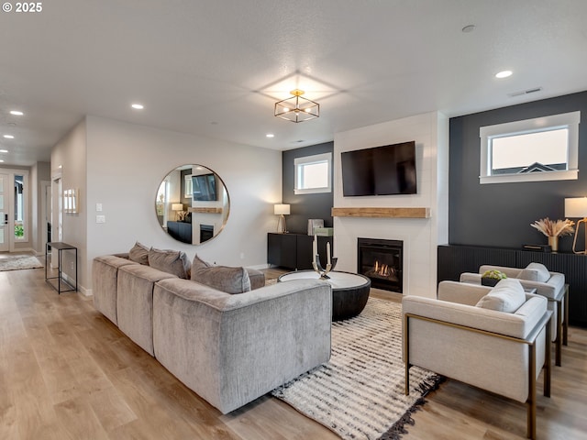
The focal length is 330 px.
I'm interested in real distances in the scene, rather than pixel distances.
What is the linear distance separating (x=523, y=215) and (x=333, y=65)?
125 inches

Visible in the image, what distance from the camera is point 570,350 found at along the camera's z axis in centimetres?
297

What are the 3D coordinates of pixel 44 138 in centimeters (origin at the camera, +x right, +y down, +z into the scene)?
(-476, -155, 625)

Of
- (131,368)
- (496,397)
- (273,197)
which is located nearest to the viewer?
(496,397)

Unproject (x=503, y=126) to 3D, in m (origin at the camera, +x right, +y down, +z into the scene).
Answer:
(2.82, -1.25, 4.39)

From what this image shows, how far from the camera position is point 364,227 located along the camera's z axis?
17.8 ft

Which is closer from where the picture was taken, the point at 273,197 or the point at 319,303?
the point at 319,303

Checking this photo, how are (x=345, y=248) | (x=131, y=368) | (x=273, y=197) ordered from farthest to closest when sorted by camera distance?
(x=273, y=197), (x=345, y=248), (x=131, y=368)

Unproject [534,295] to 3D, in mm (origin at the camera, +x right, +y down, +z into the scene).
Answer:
(1651, 519, 2238)

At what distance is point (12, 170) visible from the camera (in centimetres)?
948

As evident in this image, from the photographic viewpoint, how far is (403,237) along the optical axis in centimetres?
495

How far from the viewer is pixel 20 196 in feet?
32.0

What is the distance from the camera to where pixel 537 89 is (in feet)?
12.2

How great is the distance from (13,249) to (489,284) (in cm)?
1197

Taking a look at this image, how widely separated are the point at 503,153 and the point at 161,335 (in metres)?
4.69

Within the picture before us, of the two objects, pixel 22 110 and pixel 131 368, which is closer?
pixel 131 368

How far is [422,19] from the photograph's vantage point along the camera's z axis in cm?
238

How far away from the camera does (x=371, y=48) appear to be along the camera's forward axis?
2.80 m

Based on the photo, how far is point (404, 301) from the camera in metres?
2.20

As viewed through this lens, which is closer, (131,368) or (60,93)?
(131,368)

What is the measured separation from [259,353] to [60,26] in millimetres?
2805

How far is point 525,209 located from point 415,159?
1523 millimetres

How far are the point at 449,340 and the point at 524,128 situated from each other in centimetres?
358
